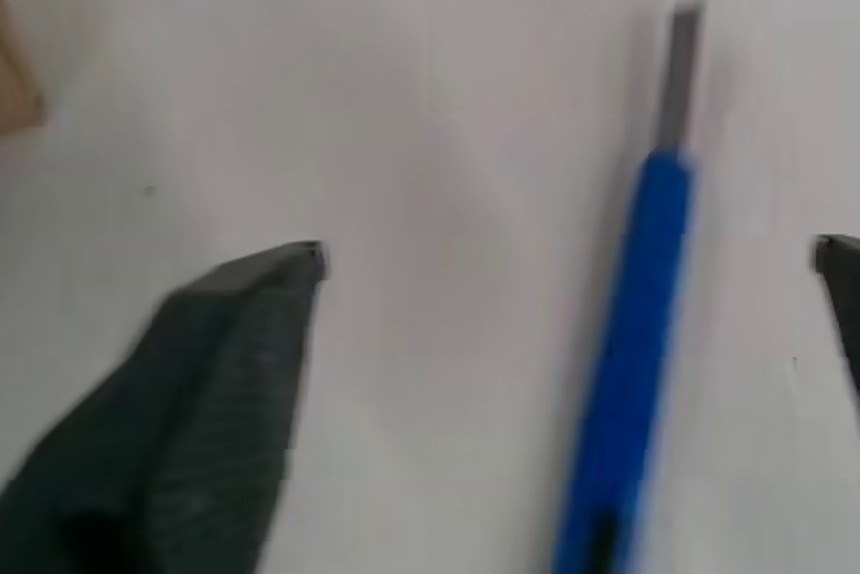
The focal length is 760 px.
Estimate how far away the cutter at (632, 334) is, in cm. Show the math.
Actual size ≈ 1.4 cm
Edges: (604, 329), (670, 341)
Size in pixels = √((670 − 604)² + (341 − 329)²) = 67 px
Depth = focal length × actual size / size in pixels = 760 × 1.4 / 67 = 15.9 cm
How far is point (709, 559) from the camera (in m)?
0.143
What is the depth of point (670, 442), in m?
0.155
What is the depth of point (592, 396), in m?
0.152
